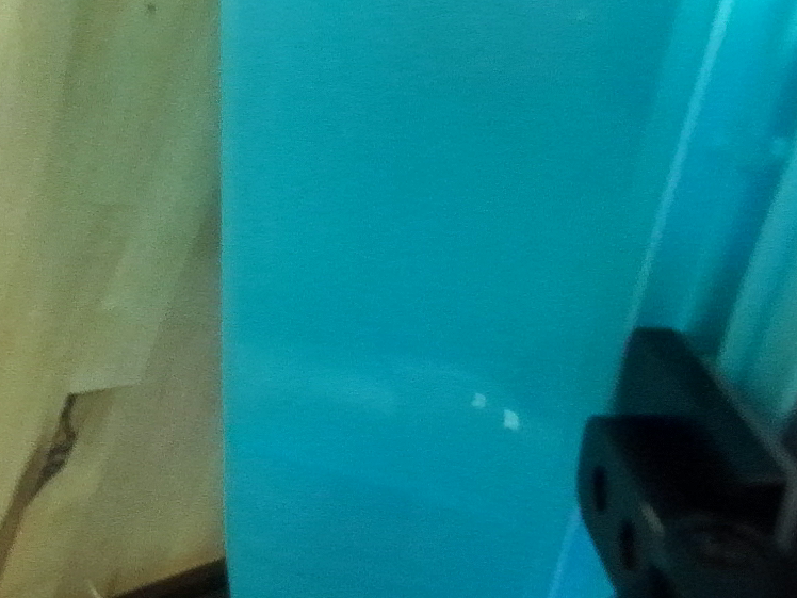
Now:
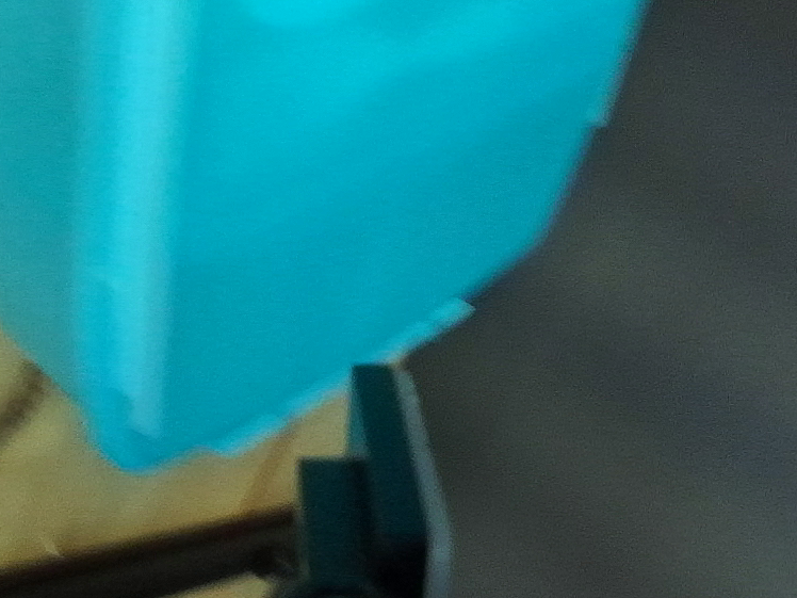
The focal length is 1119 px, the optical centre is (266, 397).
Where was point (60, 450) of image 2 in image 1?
[99, 491]
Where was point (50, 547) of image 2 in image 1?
[96, 593]
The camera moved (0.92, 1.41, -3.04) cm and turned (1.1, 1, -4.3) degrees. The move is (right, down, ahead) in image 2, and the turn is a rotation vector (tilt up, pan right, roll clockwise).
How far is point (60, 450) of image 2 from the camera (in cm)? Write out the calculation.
In image 1: (99, 491)
Lens distortion: small
Corrected for the turn = (99, 491) rotated by (-1.1, -1, 4.3) degrees = (71, 499)
Parallax in y = 499 - 450 = 49 px
Pixels from centre = 499 - 397 = 102 px
Depth = (focal length * move down - pixels from centre * move ahead) / parallax = (1119 * 1.41 - 102 * (-3.04)) / 49 = (1577.79 - (-310.08)) / 49 = 1887.87 / 49 = 38.5 cm
